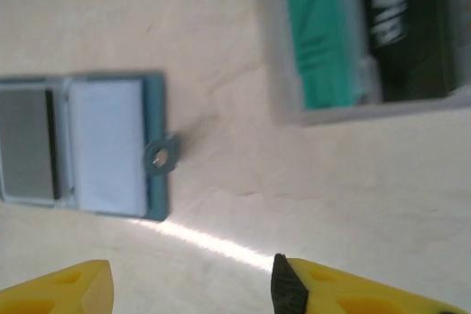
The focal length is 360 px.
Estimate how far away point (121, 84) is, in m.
0.244
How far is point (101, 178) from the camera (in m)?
0.258
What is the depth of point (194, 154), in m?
0.242
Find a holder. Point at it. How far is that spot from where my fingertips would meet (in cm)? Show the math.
Where the fingertips would meet: at (193, 277), depth ≈ 9.3 cm
Holder: at (80, 143), depth ≈ 26.0 cm
Ahead = object depth − fingertip depth = 26.0 − 9.3 = 16.7 cm
Right of the fingertips ≈ -8.0 cm
Down from the fingertips ≈ -3.6 cm
Total distance = √(ahead² + right² + down²) = √(16.7² + (-8.0)² + (-3.6)²) = 18.9 cm
